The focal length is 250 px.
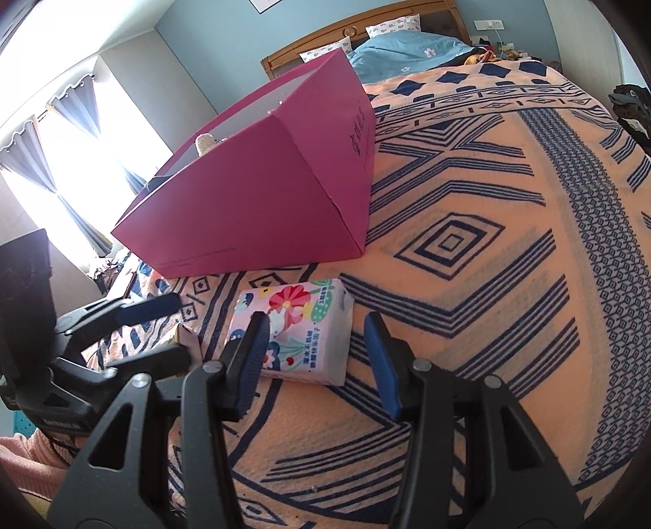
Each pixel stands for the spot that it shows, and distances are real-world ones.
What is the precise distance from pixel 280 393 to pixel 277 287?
6.4 centimetres

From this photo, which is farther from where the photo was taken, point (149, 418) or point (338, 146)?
point (338, 146)

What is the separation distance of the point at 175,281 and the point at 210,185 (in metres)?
0.204

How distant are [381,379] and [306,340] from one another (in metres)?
0.044

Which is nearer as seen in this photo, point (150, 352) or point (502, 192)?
point (150, 352)

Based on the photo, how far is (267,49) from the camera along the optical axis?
5.540 feet

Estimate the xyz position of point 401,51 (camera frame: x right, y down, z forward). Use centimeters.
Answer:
(51.3, -122.0, 105.3)

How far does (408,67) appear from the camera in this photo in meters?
0.997

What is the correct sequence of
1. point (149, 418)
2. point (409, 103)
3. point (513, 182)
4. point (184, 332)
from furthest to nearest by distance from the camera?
point (409, 103), point (184, 332), point (513, 182), point (149, 418)

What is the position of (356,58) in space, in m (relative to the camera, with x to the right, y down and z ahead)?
(0.256, -1.227, 1.186)

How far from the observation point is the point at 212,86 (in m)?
2.144

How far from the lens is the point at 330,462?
0.301ft

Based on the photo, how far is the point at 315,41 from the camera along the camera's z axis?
1473mm

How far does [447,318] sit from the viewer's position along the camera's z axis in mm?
111

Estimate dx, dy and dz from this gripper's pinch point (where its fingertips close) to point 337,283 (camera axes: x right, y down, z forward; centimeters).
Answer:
(1.0, -2.2, 0.1)

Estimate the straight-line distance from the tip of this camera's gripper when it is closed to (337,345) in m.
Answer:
0.017

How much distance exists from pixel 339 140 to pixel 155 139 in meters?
2.602

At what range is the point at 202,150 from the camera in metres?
0.266

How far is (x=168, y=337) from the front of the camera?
0.601ft

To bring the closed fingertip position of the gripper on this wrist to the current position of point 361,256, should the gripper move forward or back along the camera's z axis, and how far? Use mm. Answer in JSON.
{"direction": "forward", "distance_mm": 34}

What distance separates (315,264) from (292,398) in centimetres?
9.4

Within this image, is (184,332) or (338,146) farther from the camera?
(184,332)

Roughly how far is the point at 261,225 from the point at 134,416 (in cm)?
13.1

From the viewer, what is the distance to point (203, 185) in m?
0.137

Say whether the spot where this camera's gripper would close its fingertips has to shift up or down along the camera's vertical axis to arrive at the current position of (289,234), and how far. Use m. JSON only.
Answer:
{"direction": "up", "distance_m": 0.050}

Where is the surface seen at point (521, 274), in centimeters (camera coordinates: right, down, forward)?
(10.8, 1.0, 9.9)

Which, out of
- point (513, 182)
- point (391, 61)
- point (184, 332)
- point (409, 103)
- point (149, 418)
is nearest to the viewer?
point (149, 418)
